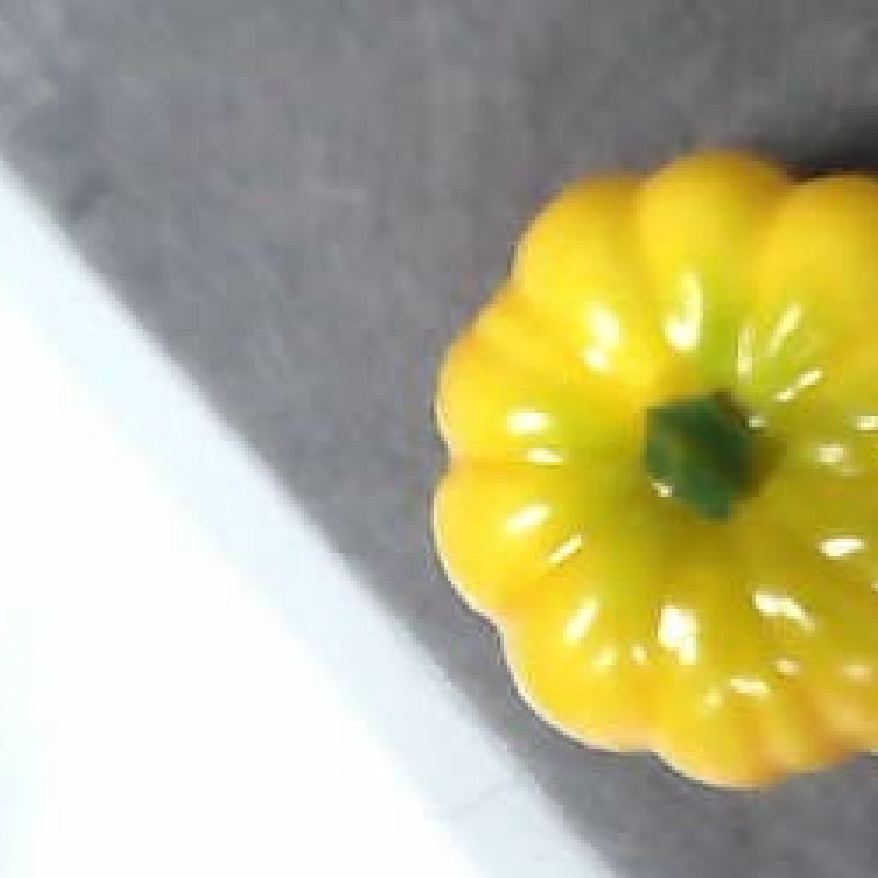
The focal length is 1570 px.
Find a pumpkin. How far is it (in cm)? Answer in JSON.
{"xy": [750, 463], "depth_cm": 18.5}
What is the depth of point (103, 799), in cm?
27.4
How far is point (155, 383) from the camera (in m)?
0.275
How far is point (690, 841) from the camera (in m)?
0.238
